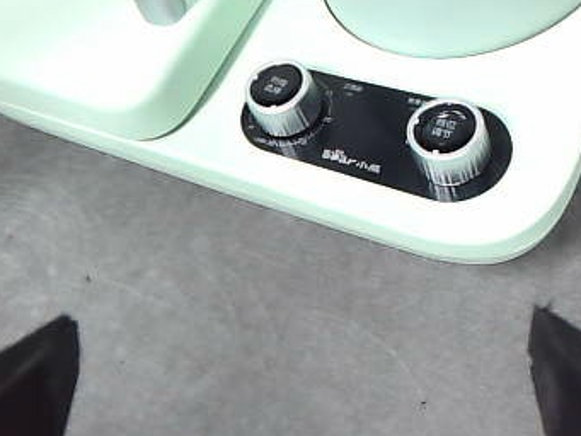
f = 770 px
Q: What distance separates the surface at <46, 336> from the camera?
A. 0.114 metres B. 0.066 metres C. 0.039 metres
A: A.
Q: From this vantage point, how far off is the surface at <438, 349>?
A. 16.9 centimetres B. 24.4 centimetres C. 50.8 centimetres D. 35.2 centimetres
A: D.
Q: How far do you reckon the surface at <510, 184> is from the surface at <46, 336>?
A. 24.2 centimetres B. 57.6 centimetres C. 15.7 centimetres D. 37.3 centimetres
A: A.
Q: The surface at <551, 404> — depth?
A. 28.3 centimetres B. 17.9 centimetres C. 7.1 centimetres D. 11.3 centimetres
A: D.
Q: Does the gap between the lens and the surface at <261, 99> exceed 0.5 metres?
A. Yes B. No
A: B.
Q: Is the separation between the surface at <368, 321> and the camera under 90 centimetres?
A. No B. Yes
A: B.
